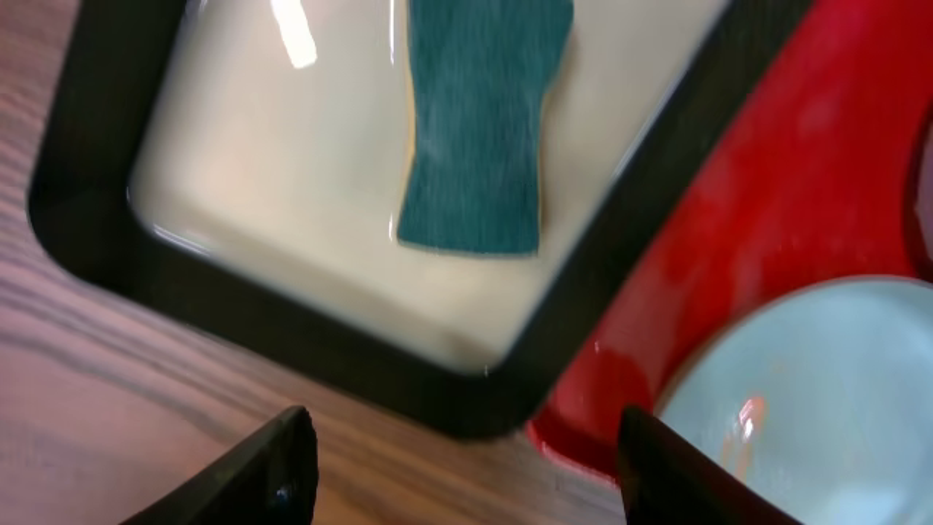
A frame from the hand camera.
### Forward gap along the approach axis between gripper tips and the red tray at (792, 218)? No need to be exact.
around 12 centimeters

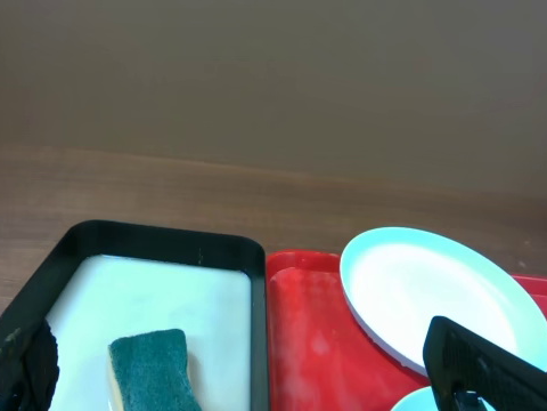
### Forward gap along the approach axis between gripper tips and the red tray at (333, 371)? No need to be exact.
around 13 centimeters

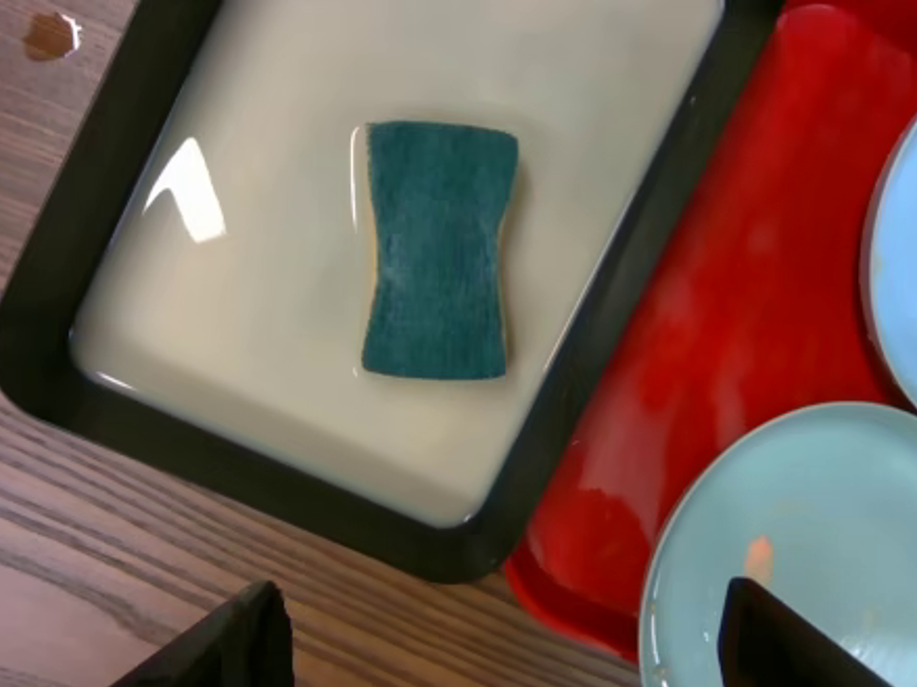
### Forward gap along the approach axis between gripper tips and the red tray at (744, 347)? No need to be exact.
around 20 centimeters

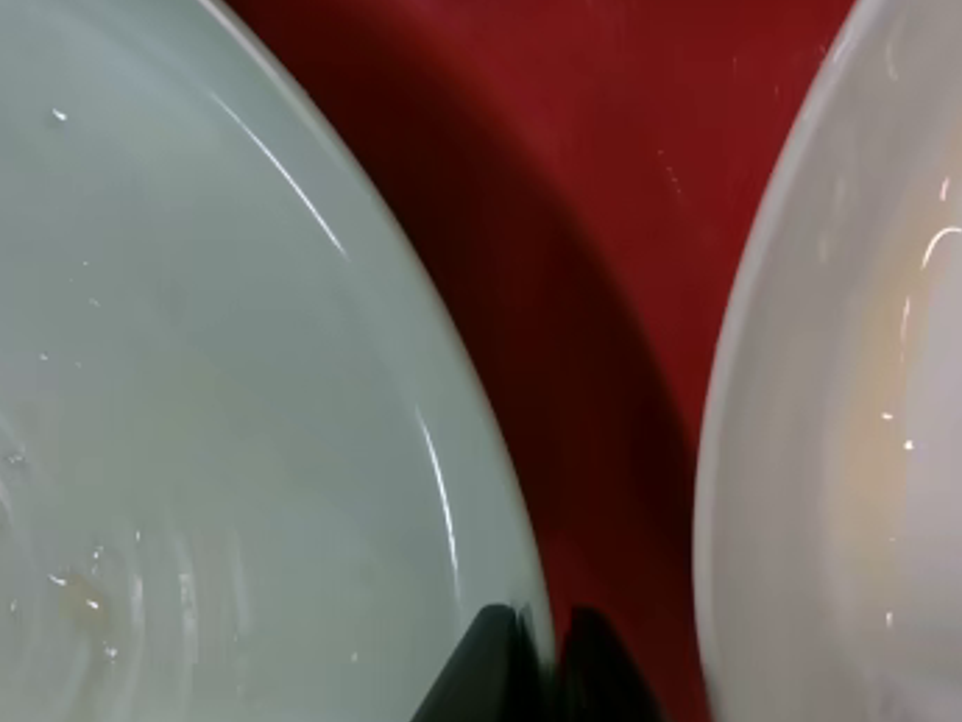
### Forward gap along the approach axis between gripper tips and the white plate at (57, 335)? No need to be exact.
around 2 centimeters

